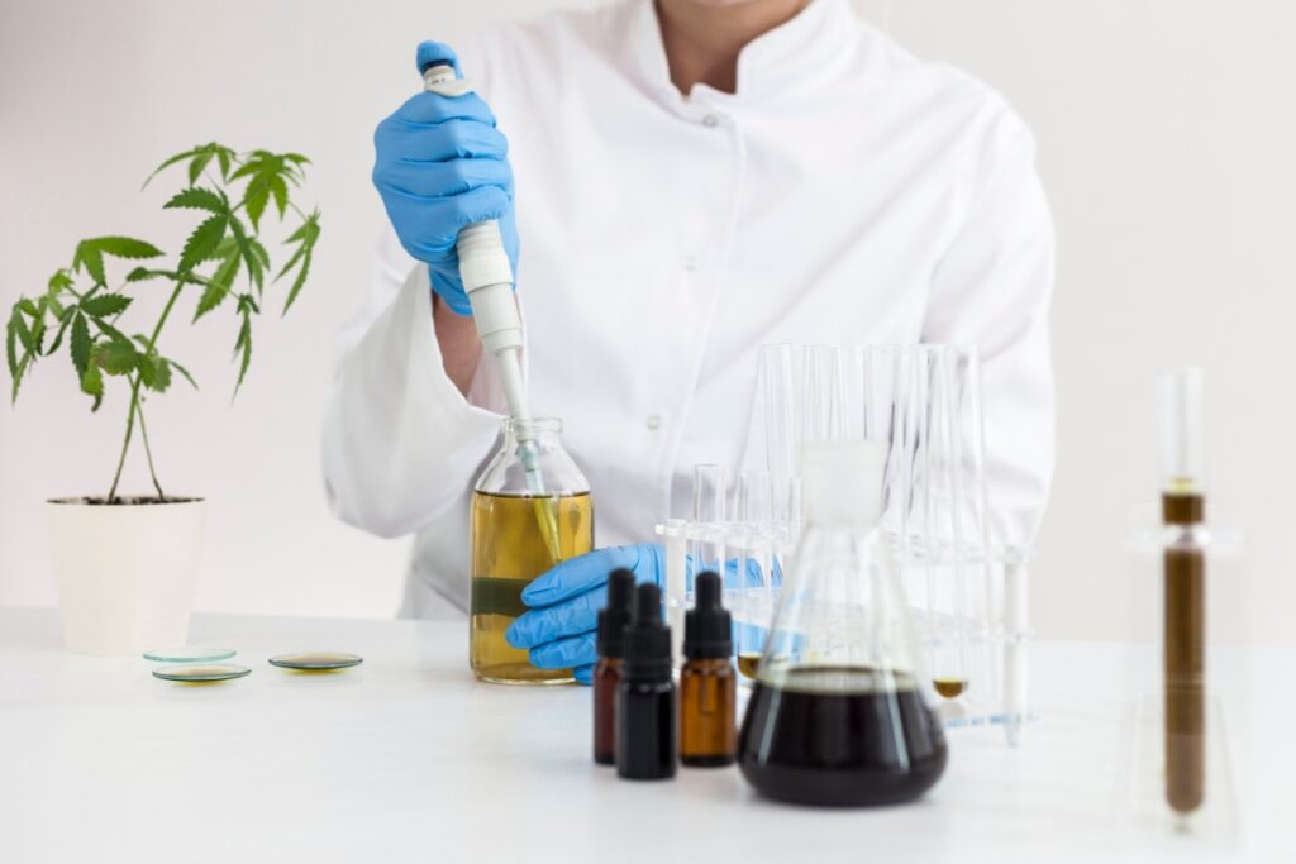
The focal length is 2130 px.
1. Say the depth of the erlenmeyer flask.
Around 85.4 cm.
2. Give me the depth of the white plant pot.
Around 113.8 cm.
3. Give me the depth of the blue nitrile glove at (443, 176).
Around 116.3 cm.
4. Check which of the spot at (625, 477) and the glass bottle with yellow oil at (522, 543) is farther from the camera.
The spot at (625, 477).
